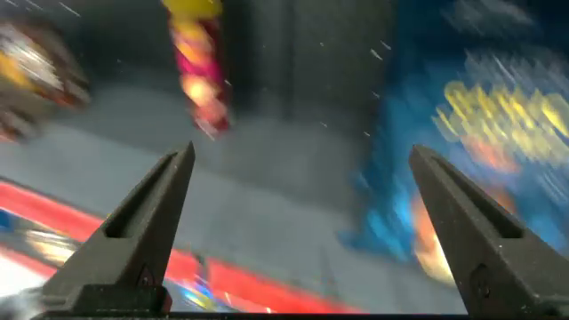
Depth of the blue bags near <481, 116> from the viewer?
0.309 m.

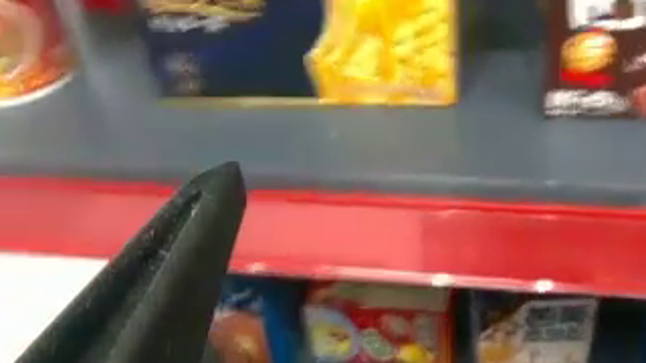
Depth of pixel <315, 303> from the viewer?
0.635 m.

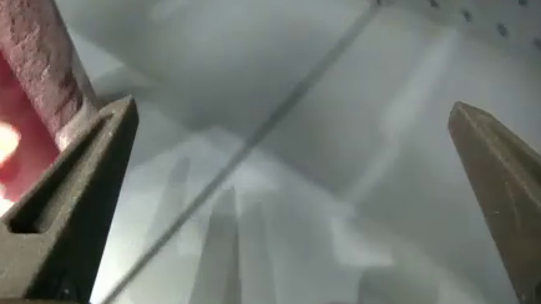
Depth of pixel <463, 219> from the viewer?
0.221 m.

